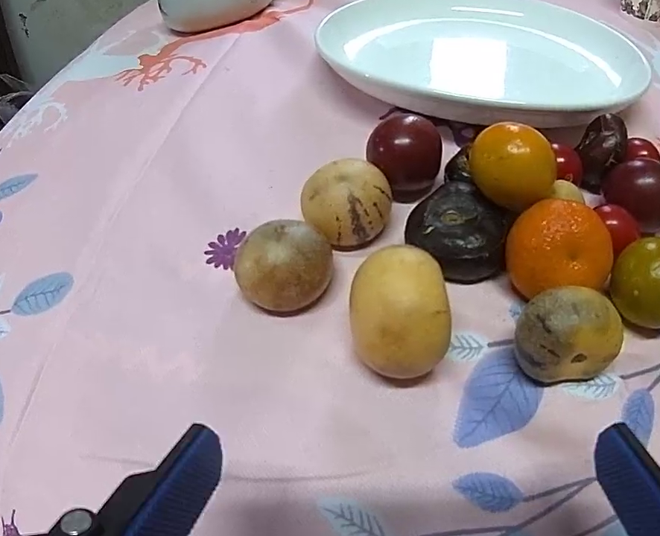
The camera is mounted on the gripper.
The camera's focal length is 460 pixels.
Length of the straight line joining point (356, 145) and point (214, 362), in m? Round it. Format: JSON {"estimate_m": 0.15}
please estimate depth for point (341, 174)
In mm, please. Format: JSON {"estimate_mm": 200}
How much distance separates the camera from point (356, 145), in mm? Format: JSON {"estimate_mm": 266}
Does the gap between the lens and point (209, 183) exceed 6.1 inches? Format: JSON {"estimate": true}
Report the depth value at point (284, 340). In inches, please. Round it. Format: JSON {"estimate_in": 7}
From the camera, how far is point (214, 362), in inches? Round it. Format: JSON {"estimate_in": 7}
